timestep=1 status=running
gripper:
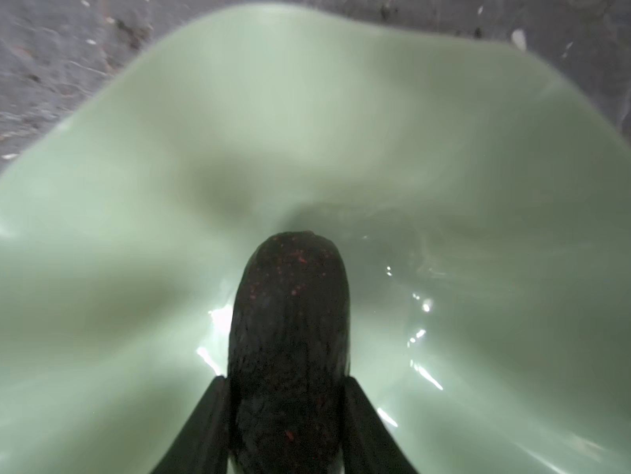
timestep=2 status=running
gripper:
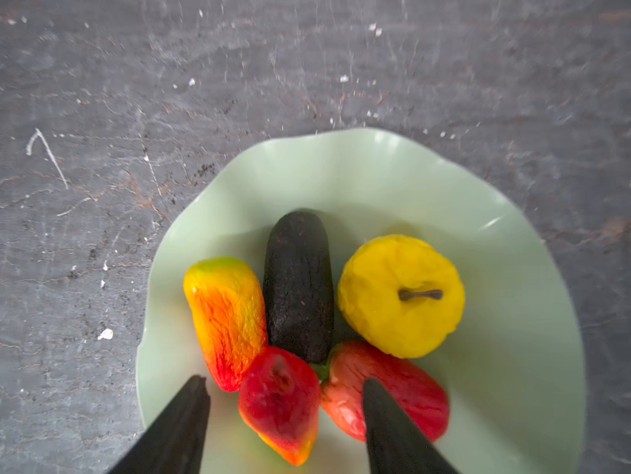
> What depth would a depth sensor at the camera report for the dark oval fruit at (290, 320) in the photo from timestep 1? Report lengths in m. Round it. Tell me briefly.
Roughly 0.08 metres.
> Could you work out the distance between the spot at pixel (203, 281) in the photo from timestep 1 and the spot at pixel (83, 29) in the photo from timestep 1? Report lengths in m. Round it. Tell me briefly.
roughly 0.11 metres
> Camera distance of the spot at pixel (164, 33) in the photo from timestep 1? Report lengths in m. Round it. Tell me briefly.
Approximately 0.11 metres.
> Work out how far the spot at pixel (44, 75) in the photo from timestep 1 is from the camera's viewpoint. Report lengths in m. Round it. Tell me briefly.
Looks like 0.10 metres.
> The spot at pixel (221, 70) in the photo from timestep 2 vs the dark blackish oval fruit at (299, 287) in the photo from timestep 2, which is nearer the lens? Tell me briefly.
The dark blackish oval fruit at (299, 287) in the photo from timestep 2 sits closer.
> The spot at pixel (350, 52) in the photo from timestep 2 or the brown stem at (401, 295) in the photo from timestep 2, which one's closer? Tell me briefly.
the brown stem at (401, 295) in the photo from timestep 2
